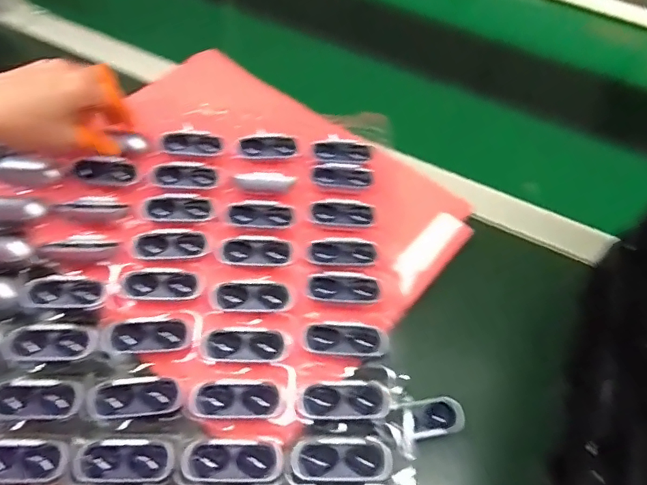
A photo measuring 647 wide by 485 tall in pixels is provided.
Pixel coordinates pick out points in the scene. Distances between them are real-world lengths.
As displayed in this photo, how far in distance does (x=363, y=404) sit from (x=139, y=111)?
34.3 cm

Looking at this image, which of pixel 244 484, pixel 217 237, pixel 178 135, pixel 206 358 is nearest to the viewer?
pixel 244 484

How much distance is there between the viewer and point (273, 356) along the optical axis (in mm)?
352

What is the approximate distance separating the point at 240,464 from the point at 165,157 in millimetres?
263

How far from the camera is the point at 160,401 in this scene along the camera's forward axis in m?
0.339

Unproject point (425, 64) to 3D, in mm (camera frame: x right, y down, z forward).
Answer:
(146, -254, 674)

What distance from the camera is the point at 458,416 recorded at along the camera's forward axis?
352mm

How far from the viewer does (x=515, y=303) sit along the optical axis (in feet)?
1.558

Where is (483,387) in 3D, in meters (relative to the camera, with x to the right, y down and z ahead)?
(0.162, 0.146, 0.487)

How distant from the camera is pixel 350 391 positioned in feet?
1.112

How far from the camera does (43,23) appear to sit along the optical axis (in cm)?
59.1

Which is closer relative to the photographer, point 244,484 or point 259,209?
point 244,484

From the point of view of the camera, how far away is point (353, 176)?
444 mm

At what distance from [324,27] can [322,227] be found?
1.321ft

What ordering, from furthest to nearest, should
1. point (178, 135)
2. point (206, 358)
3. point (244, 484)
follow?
point (178, 135)
point (206, 358)
point (244, 484)

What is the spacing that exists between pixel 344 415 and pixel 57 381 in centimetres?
19.9

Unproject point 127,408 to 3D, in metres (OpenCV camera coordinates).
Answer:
(-0.133, 0.112, 0.335)

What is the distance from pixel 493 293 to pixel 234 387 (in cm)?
28.1

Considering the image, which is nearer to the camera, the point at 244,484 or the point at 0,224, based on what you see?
the point at 244,484

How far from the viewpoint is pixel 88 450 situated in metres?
0.322

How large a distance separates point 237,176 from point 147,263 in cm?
10.6

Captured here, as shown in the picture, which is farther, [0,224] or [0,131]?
[0,224]

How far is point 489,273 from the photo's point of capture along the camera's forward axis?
48.5 centimetres
